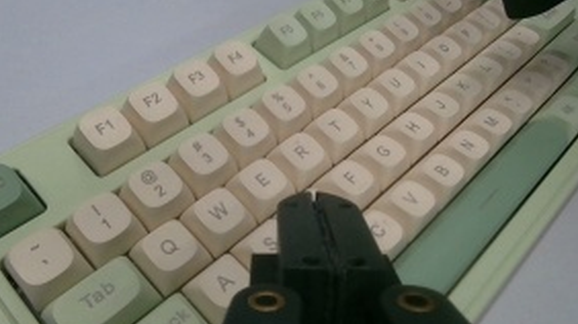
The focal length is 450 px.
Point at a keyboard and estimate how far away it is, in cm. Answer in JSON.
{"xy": [408, 103], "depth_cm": 18.1}
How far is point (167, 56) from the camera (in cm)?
22.5
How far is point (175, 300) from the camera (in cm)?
12.3
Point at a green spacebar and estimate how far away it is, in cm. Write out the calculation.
Pixel: (431, 265)
Edges: (467, 187), (504, 223)
Apparent size = sqrt((504 - 467)^2 + (223 - 187)^2) = 52 px
Physical size ≈ 1.7 cm
Distance = focal length * physical size / apparent size = 450 * 1.7 / 52 = 14.7 cm
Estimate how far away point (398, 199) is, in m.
0.15
